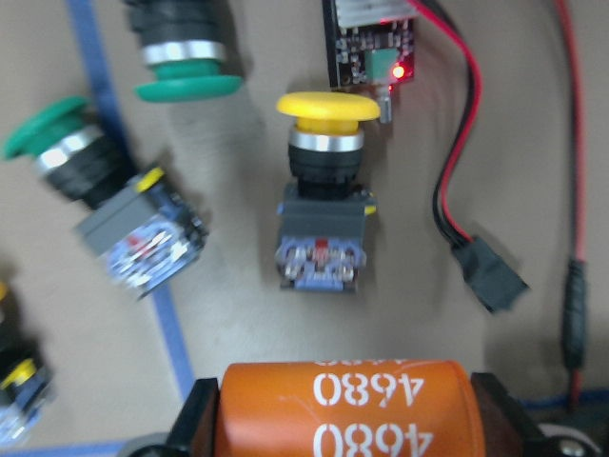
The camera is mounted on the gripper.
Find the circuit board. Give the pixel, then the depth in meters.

x=373, y=39, 0.173 metres

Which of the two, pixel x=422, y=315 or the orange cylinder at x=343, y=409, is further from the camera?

Pixel x=422, y=315 is farther.

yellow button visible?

yes

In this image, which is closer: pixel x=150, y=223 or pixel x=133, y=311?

Should be pixel x=150, y=223.

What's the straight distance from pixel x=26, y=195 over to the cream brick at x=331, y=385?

There isn't a cream brick in this view.

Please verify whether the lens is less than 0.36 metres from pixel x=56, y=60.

yes

